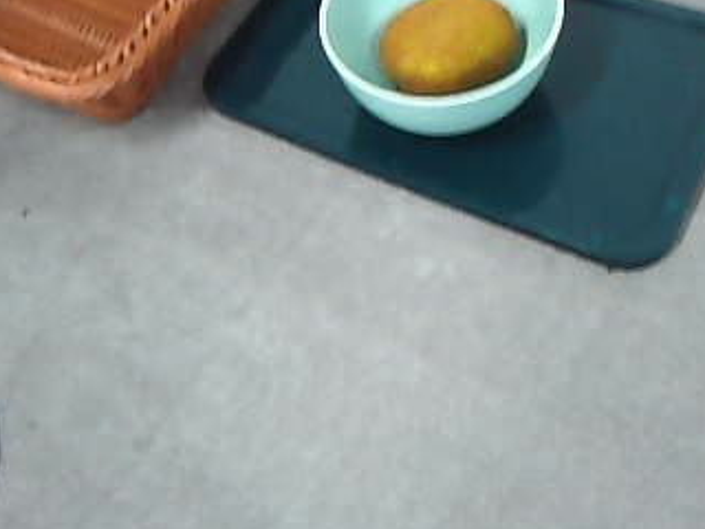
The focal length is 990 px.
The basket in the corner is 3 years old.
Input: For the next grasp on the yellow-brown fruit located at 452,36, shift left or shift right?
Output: right
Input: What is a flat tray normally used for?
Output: Carrying or serving things
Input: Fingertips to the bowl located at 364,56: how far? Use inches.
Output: 15.8in
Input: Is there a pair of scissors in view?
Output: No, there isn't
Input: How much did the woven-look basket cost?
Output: Can't tell from the photo
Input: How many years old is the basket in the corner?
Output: The basket is 3 years old.
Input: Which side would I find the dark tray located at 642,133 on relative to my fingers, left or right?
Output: right
